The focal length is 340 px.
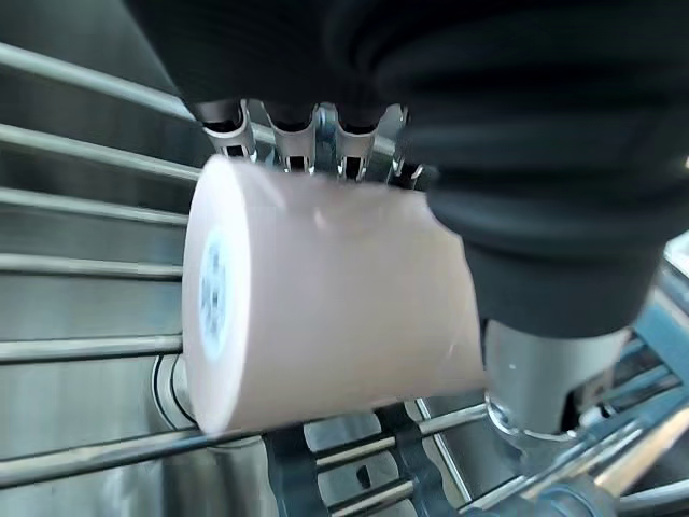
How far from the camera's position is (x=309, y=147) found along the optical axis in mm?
148

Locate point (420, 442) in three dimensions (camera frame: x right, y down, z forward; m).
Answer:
(0.030, 0.071, 0.146)

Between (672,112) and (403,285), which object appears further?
(403,285)

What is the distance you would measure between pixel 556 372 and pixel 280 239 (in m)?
0.064

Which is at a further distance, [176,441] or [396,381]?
[176,441]

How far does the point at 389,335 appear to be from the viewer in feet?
0.280

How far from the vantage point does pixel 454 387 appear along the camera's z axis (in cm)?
10.4

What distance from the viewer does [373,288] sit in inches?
3.29

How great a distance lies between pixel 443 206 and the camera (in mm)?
59

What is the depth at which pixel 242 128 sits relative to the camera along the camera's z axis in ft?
0.427

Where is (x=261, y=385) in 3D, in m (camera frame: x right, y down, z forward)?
(-0.020, 0.024, 0.076)

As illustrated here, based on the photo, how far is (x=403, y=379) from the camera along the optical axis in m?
0.093

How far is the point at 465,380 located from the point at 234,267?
0.075 metres

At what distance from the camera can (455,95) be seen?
0.048m

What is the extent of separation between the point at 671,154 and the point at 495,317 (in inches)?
1.36

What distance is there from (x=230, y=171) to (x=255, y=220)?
16 millimetres

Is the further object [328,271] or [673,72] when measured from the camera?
[328,271]

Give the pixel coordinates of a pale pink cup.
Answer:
[324,302]
